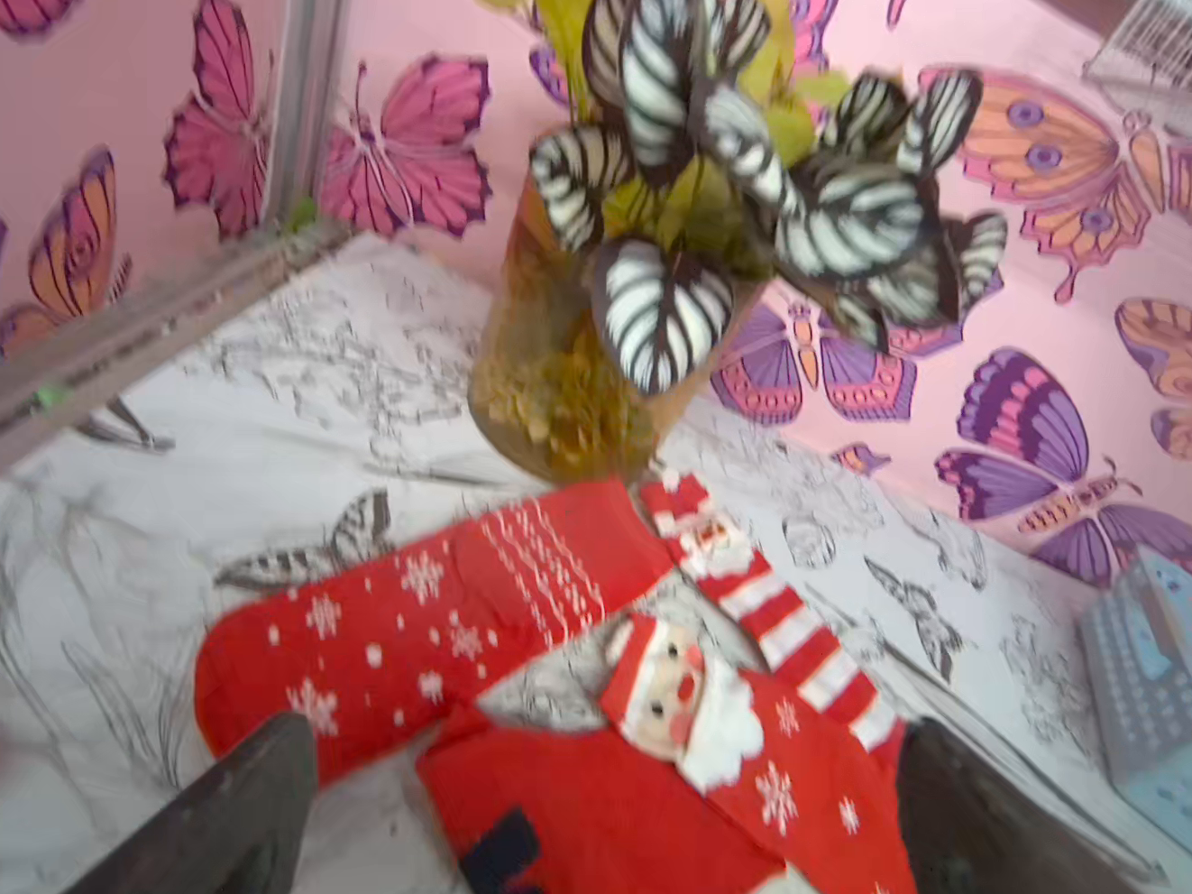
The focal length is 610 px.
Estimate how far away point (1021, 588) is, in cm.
53.6
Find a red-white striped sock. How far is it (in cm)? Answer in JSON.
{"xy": [802, 651], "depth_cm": 35.6}
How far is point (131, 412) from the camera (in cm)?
30.8
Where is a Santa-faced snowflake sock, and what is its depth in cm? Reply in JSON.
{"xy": [394, 640], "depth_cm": 27.1}
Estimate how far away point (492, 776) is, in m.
0.225
